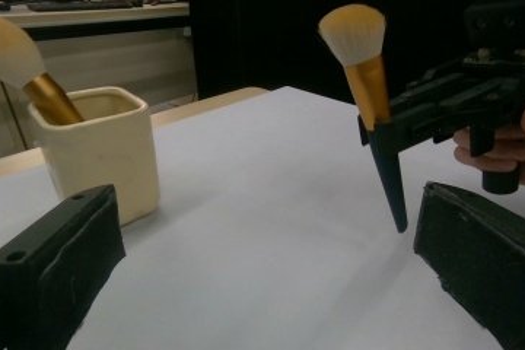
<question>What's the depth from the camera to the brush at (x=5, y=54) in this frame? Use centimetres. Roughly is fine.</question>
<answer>The camera is 23 centimetres from the brush at (x=5, y=54).</answer>
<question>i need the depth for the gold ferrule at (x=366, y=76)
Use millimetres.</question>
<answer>Roughly 189 millimetres from the viewpoint.</answer>
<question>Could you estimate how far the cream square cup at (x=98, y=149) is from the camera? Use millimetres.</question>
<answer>Estimated at 242 millimetres.</answer>
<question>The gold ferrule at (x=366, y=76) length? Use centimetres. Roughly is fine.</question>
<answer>Approximately 4 centimetres.</answer>
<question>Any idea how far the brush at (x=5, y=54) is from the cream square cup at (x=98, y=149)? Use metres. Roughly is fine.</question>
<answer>My estimate is 0.09 metres.</answer>
